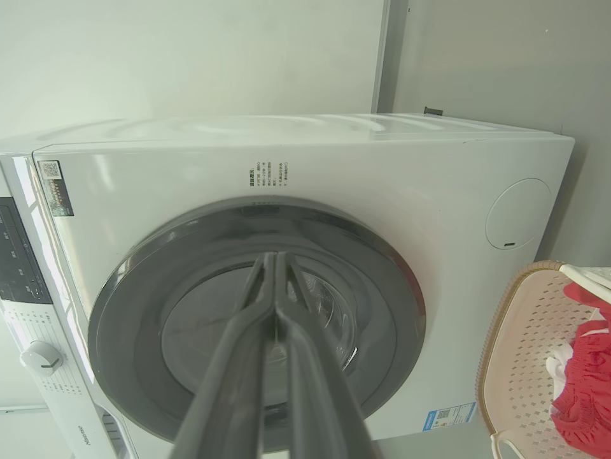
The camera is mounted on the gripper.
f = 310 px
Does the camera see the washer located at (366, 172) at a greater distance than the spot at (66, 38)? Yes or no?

No.

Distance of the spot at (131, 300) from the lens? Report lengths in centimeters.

39.0 cm.

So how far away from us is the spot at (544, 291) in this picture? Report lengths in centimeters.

40.7 cm.

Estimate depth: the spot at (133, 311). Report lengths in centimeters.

39.8 cm.

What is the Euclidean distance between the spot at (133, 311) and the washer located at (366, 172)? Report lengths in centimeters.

35.3 cm.

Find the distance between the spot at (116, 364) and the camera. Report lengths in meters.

0.415 m.

